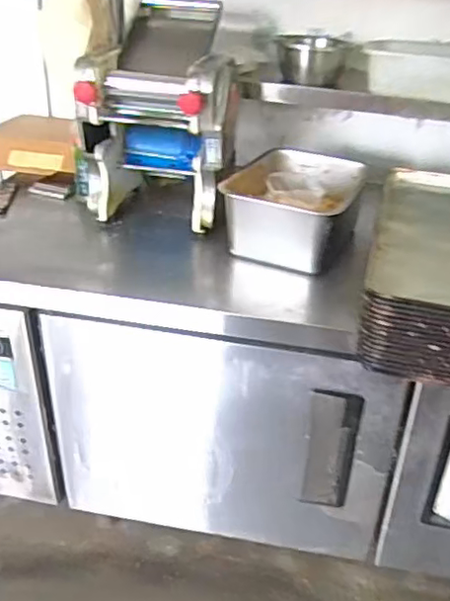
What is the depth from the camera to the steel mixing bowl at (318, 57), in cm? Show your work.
Opposite edges: (276, 43), (351, 43)
Physical span across the view ≈ 18.0 cm
Span in pixels = 351 − 276 = 75 px
Focal length ≈ 600 px
Depth = focal length × physical span / span in pixels = 600 × 18.0 / 75 = 144.0 cm
